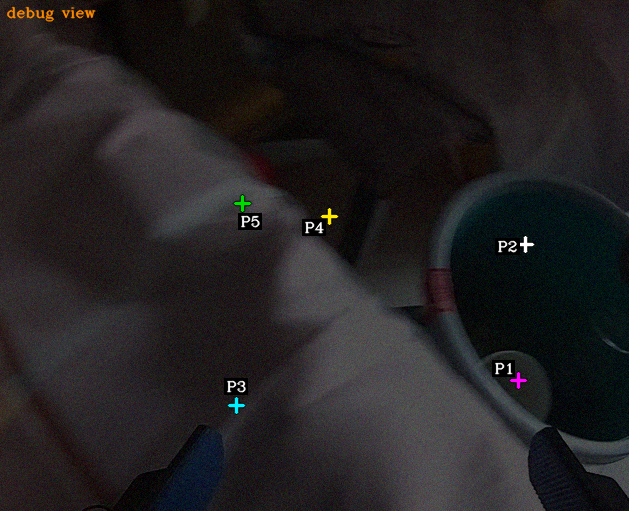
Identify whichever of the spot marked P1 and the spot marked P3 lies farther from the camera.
the spot marked P1
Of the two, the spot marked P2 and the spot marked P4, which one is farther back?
the spot marked P4
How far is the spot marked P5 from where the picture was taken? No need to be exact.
approx. 19 cm
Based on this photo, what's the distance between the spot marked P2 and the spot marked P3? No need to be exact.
approx. 33 cm
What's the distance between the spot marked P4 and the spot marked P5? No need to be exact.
approx. 65 cm
